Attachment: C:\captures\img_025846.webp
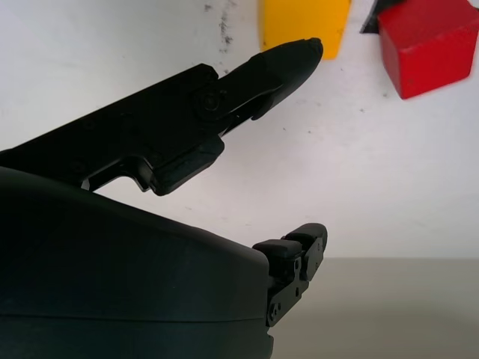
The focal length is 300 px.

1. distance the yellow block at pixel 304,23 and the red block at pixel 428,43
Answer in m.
About 0.081 m
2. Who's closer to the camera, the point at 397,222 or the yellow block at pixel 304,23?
The yellow block at pixel 304,23
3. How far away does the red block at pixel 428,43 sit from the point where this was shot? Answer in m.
About 0.181 m
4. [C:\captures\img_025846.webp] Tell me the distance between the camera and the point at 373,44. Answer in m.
About 0.234 m
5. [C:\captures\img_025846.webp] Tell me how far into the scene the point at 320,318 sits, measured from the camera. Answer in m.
About 0.796 m
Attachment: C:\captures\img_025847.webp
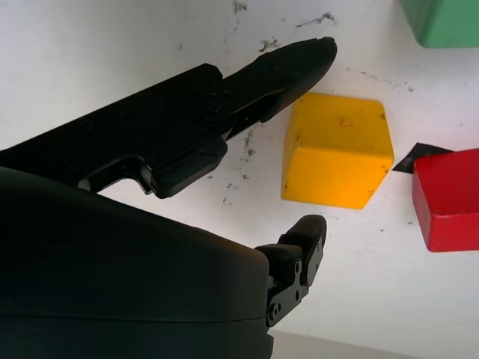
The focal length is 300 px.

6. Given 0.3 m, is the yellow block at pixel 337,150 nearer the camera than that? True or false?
True
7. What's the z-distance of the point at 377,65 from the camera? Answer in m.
About 0.153 m
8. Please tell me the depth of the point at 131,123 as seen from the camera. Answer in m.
About 0.078 m
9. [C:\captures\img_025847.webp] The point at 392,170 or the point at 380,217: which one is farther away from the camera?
The point at 380,217
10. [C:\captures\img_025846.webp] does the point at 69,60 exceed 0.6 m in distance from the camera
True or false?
False
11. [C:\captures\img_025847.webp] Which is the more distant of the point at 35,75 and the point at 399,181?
The point at 399,181
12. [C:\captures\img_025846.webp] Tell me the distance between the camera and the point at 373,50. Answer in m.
About 0.239 m
